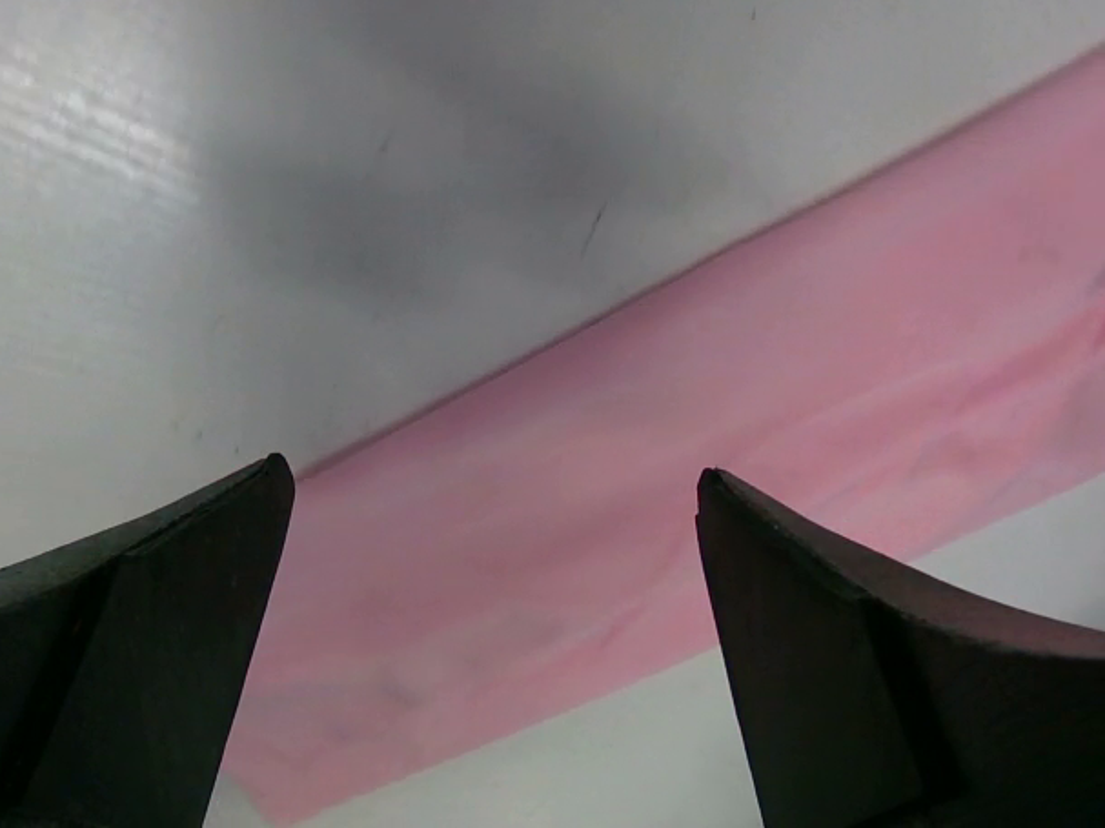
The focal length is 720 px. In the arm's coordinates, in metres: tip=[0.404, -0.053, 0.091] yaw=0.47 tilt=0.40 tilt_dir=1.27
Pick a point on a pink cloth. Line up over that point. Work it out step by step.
Pink cloth: at (889, 363)
Going straight down, the gripper lands at: (427, 310)
Offset right in the picture ~ 0.176 m
Offset up in the picture ~ -0.044 m
Picture right, in the arm's axes = (cos(yaw), sin(yaw)) = (cos(0.47), sin(0.47)) = (0.892, 0.453)
Picture up, in the arm's axes = (-sin(yaw), cos(yaw)) = (-0.453, 0.892)
Move = offset right * picture right + offset up * picture up = 0.176 * (0.892, 0.453) + (-0.044) * (-0.453, 0.892) = (0.177, 0.040) m
New position = tip + move = (0.404, -0.053) + (0.177, 0.040) = (0.581, -0.013) m
Distance to move = sqrt(0.177**2 + 0.040**2) = 0.181 m
Lined up before moving (within 0.02 m)? 0.181 >= 0.02, so no
